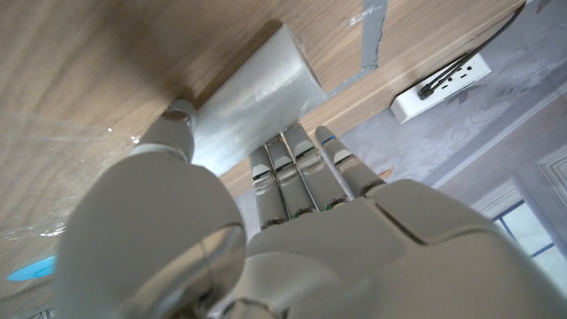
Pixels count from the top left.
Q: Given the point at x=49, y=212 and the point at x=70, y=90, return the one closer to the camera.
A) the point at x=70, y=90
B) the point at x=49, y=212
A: A
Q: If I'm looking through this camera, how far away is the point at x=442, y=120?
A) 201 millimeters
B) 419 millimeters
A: B
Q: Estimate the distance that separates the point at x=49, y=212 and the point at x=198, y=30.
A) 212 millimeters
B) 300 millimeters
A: A
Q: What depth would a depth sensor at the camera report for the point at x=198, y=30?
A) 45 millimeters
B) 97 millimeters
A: B
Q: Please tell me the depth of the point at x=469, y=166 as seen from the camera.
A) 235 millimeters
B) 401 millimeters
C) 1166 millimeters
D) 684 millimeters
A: B
